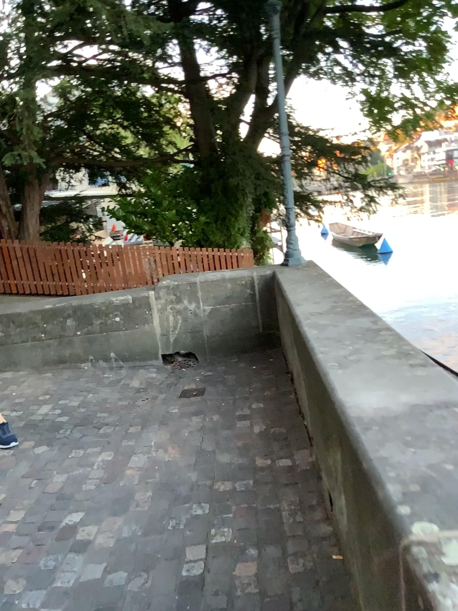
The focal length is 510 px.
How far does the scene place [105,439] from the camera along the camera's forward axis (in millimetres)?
3322

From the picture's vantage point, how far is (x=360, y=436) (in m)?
1.50

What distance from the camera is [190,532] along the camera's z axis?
2246mm

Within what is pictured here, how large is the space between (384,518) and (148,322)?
397 cm

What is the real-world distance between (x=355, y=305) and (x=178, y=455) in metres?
1.38

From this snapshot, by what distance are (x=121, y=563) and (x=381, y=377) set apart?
1306mm

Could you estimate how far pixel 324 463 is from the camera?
2.37 m

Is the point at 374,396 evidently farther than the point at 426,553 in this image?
Yes

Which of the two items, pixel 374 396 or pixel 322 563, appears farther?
pixel 322 563

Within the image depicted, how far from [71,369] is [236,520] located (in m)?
3.00

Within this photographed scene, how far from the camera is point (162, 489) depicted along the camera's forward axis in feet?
8.63

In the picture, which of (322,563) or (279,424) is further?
(279,424)

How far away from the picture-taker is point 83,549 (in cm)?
221

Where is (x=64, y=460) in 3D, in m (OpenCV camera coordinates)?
(-0.99, 0.98, 3.06)

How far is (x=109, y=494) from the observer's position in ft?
8.65

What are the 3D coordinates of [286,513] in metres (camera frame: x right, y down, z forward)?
(0.26, 0.97, 2.30)

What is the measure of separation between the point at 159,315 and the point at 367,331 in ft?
9.25

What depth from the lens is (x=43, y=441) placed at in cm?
335

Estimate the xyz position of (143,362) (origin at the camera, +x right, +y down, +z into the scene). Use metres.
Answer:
(-0.83, 0.62, 4.96)

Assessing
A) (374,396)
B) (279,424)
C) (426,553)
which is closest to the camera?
(426,553)

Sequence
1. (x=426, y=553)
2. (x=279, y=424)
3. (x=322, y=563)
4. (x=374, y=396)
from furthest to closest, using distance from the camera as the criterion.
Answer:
1. (x=279, y=424)
2. (x=322, y=563)
3. (x=374, y=396)
4. (x=426, y=553)

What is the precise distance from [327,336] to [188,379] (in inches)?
84.2

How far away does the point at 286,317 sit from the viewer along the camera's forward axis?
12.1 ft
